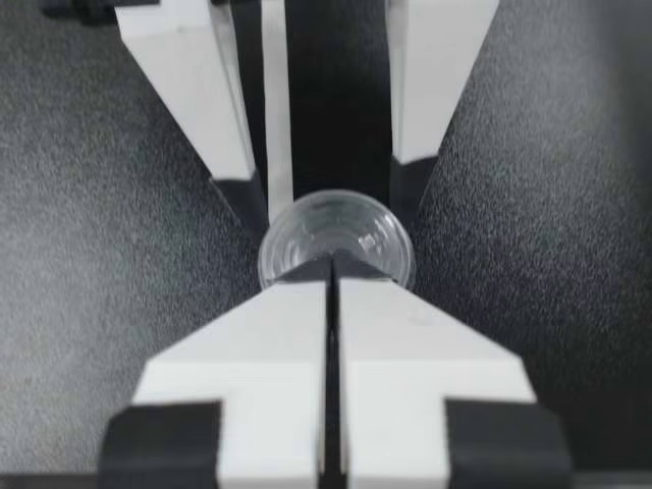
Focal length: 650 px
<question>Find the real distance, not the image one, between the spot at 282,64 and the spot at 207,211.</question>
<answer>Around 63 mm</answer>
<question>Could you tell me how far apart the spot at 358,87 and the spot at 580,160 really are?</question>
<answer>Around 84 mm</answer>
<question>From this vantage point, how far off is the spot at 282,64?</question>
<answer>Around 243 mm</answer>
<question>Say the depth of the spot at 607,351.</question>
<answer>Around 209 mm</answer>
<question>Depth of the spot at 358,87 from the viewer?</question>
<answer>Around 240 mm</answer>
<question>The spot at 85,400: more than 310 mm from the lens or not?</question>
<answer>No</answer>
